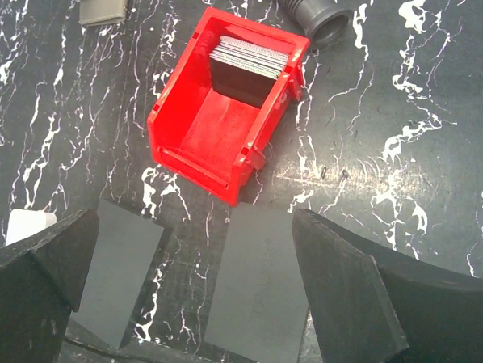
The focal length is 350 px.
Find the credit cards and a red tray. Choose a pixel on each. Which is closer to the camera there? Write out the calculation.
Credit cards: pixel (251, 56), depth ≈ 37.8 cm
Red tray: pixel (195, 132), depth ≈ 44.5 cm
Depths: 37.8 < 44.5
Answer: credit cards
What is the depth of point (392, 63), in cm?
37.5
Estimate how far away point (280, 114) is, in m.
0.40
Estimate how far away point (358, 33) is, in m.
0.39
